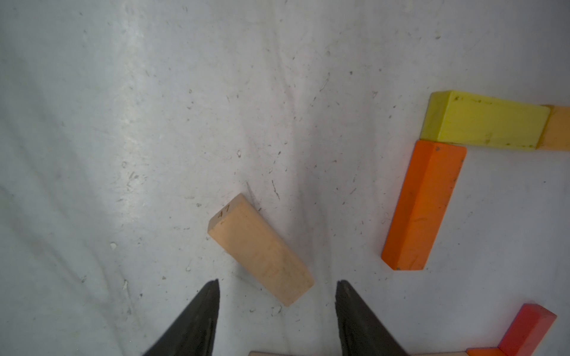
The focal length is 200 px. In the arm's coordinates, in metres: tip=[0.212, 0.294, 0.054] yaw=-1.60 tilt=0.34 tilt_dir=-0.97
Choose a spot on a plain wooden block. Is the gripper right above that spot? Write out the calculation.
Plain wooden block: pixel (260, 249)
Spot straight below the gripper: (266, 256)
Gap right in the picture ≈ -0.004 m
Gap up in the picture ≈ 0.004 m
Picture right, in the arm's axes = (cos(yaw), sin(yaw)) = (cos(-1.60), sin(-1.60)) = (-0.029, -1.000)
Picture up, in the arm's axes = (-sin(yaw), cos(yaw)) = (1.000, -0.029)
Move = gap right × picture right + gap up × picture up = -0.004 × (-0.029, -1.000) + 0.004 × (1.000, -0.029) = (0.004, 0.004) m
New position = tip + move = (0.212, 0.294) + (0.004, 0.004) = (0.216, 0.298) m
Distance to move = √(0.004² + 0.004²) = 0.006 m
Lined up (within 0.02 m)? 0.006 < 0.02, so yes
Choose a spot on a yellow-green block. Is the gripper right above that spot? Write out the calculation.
Yellow-green block: pixel (484, 123)
Spot straight below the gripper: (266, 256)
Gap right in the picture ≈ 0.144 m
Gap up in the picture ≈ 0.071 m
Picture right, in the arm's axes = (cos(yaw), sin(yaw)) = (cos(-1.60), sin(-1.60)) = (-0.029, -1.000)
Picture up, in the arm's axes = (-sin(yaw), cos(yaw)) = (1.000, -0.029)
Move = gap right × picture right + gap up × picture up = 0.144 × (-0.029, -1.000) + 0.071 × (1.000, -0.029) = (0.067, -0.146) m
New position = tip + move = (0.212, 0.294) + (0.067, -0.146) = (0.279, 0.148) m
Distance to move = √(0.067² + (-0.146)²) = 0.161 m
Lined up (within 0.02 m)? 0.161 ≥ 0.02, so no
